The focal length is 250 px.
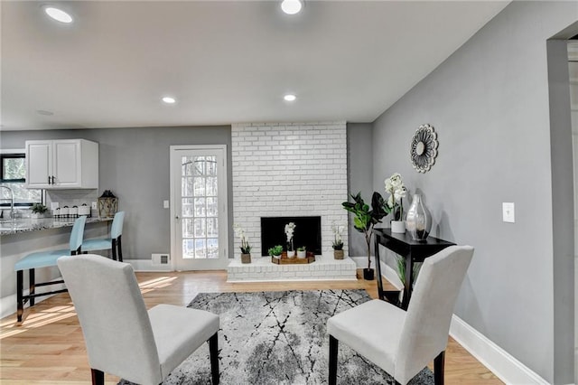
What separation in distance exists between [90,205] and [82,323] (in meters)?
3.69

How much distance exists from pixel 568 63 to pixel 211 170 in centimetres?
401

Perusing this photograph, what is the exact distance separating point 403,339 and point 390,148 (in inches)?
107

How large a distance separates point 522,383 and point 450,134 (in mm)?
1762

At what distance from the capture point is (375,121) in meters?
4.07

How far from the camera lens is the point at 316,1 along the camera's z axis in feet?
4.87

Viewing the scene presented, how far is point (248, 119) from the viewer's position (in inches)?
153

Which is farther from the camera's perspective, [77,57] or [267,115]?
[267,115]

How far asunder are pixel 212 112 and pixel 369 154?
100 inches

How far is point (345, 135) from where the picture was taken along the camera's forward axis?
162 inches

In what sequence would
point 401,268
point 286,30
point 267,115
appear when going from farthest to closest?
point 267,115 > point 401,268 > point 286,30

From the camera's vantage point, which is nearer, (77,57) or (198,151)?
(77,57)

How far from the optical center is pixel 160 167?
4215mm

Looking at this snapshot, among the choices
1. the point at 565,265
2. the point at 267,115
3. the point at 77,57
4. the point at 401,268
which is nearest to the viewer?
the point at 565,265

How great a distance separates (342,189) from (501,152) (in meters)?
2.52

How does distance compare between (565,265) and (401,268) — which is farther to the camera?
(401,268)

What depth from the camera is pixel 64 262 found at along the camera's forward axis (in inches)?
47.0

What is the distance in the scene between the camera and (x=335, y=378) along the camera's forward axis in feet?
4.99

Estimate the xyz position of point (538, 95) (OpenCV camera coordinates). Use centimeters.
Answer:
(138, -54, 141)

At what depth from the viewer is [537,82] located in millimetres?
1412

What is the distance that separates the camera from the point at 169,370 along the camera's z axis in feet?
4.07

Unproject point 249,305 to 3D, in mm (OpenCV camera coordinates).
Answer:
(-438, 1262, 2828)

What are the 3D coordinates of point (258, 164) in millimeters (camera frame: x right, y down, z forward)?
(-490, -461, 4113)
